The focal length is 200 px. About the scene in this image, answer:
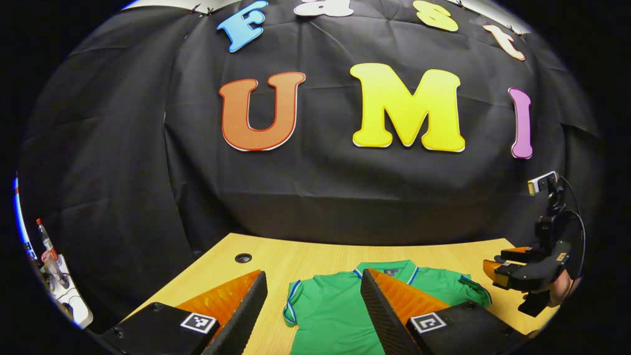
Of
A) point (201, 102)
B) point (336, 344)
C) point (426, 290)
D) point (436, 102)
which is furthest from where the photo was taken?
point (201, 102)

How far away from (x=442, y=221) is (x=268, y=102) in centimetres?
70.0

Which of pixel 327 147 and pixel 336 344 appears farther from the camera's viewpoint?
pixel 327 147

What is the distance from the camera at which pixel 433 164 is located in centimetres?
50.1

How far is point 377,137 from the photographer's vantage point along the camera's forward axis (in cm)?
52.6

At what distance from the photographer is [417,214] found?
537mm

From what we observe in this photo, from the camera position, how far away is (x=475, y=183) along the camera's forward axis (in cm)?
48.0

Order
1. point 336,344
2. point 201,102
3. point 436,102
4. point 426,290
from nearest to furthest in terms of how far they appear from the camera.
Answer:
point 336,344 < point 426,290 < point 436,102 < point 201,102

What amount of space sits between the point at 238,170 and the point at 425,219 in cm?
63.1

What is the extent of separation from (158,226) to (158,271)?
8.41 inches

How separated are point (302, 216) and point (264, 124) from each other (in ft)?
1.159

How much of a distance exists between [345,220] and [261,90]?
547 millimetres

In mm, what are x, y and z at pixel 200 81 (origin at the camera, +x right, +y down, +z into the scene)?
(-444, -437, 595)

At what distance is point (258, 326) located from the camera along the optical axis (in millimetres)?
271

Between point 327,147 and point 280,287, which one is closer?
point 280,287

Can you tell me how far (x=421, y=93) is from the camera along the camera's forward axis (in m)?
0.471

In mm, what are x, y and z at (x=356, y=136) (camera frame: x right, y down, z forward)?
(115, -132, 538)

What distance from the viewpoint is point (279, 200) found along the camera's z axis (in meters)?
0.617

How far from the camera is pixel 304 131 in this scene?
571mm

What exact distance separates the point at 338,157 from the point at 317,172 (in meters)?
0.080

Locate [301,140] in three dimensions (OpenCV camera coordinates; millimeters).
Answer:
(-41, -126, 576)

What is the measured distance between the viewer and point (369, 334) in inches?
9.68
